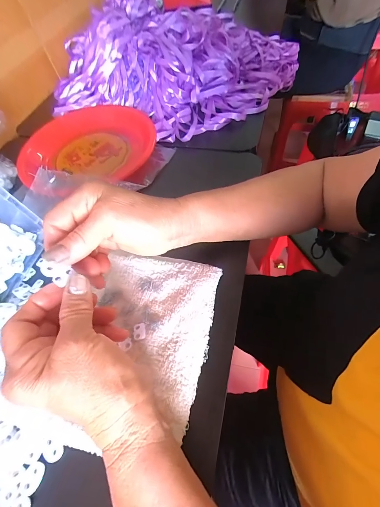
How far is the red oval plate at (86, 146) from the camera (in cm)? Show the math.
Edge pixels: (20, 150), (156, 142)
Actual span ~ 24.3 cm
Apparent span = sqrt((156 - 20)**2 + (150 - 142)**2) = 136 px
Focal length ~ 260 px
Distance = focal length * actual span / apparent span = 260 * 24.3 / 136 = 46.5 cm
